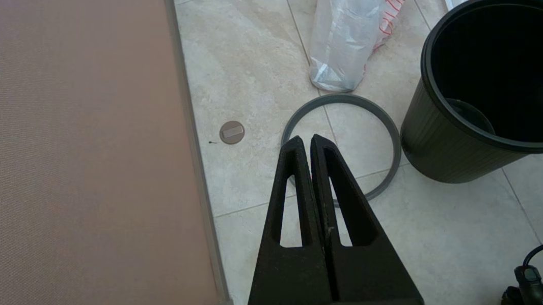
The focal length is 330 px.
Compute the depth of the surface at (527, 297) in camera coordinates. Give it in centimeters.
40.3
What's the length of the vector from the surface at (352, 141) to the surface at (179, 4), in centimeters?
57.5
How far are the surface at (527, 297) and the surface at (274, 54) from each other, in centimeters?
65.1
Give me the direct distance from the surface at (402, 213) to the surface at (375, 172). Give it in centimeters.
9.6
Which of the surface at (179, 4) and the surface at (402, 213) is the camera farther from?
surface at (179, 4)
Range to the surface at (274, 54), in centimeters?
79.0
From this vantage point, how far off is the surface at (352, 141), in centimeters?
69.5
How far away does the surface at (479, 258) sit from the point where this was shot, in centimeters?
59.3
